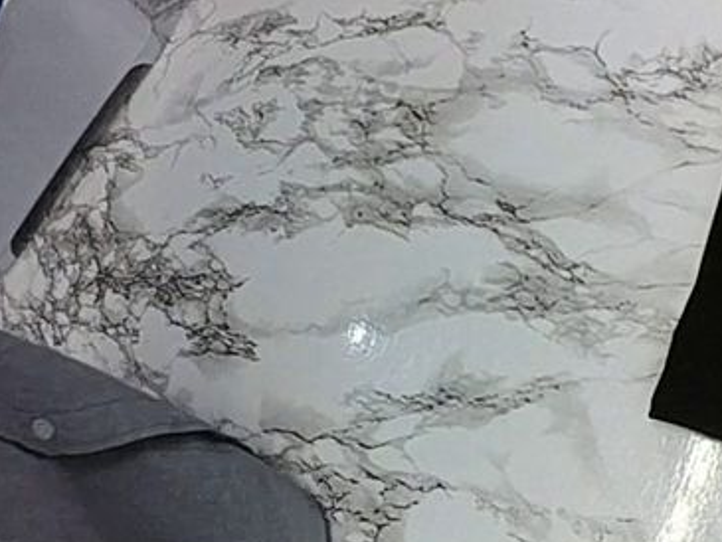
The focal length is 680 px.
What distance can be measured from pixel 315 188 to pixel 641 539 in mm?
292

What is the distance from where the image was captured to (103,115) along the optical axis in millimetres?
644

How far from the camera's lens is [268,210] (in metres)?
0.46

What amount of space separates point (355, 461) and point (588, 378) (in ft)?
0.43

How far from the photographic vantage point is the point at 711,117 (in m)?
0.32

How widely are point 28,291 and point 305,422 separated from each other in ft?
1.20

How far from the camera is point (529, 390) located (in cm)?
32.3

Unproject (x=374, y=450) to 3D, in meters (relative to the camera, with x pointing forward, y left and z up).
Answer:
(0.356, -0.007, -0.095)

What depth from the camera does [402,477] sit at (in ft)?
1.12

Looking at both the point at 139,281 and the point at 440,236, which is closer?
the point at 440,236

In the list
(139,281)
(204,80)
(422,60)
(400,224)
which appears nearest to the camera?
(400,224)

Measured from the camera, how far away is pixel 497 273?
0.35 m

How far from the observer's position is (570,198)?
0.35 metres

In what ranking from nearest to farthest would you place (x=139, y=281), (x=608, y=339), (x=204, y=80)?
(x=608, y=339), (x=139, y=281), (x=204, y=80)

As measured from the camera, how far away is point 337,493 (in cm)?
35.8

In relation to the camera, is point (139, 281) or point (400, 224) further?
point (139, 281)

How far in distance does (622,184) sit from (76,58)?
18.67 inches

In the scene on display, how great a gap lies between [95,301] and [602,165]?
1.330 feet

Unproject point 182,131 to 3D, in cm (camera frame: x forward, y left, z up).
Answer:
(55.4, 15.0, 11.6)

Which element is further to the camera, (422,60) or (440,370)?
(422,60)

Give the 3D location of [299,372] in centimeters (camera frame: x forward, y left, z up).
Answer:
(40.0, 3.6, -6.0)

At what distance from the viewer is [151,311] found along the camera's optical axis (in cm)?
49.2

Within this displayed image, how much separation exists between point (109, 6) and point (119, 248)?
22.3 cm
